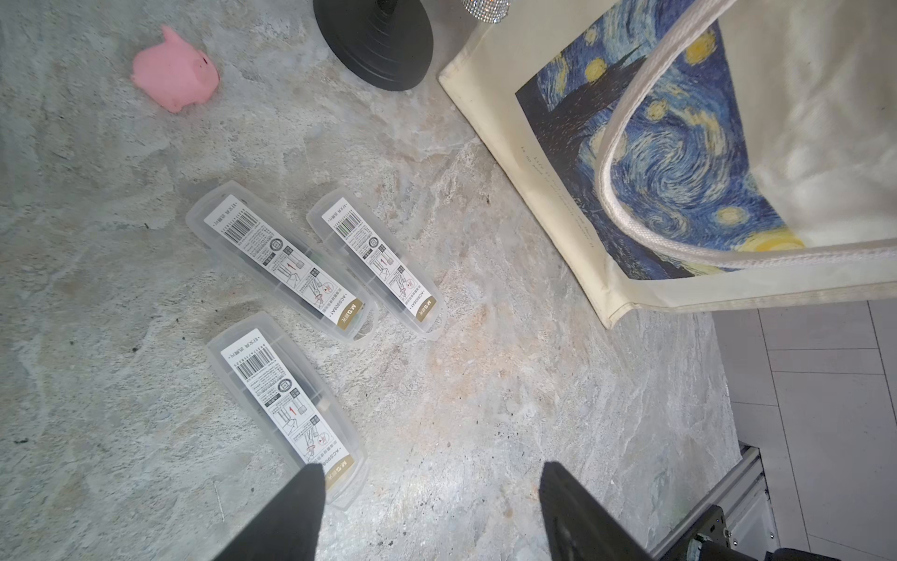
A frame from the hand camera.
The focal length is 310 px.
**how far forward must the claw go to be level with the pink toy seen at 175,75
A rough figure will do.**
Approximately 17 cm.

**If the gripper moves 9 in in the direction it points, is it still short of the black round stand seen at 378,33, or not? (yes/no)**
Yes.

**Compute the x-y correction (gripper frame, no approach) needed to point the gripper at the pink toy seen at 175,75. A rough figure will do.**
Left by 16 cm, up by 11 cm.

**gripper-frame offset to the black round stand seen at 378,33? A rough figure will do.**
Left by 5 cm, up by 16 cm, forward by 28 cm.

